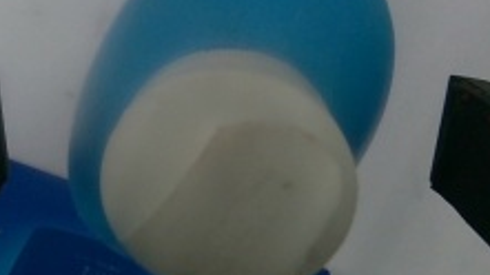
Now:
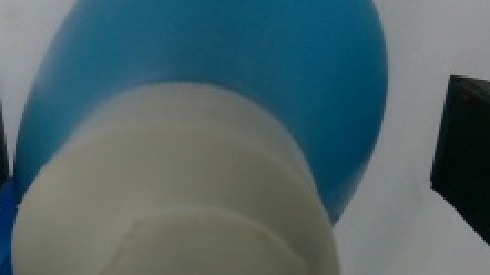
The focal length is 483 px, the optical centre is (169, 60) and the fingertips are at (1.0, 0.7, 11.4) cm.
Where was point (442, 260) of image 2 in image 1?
[440, 255]
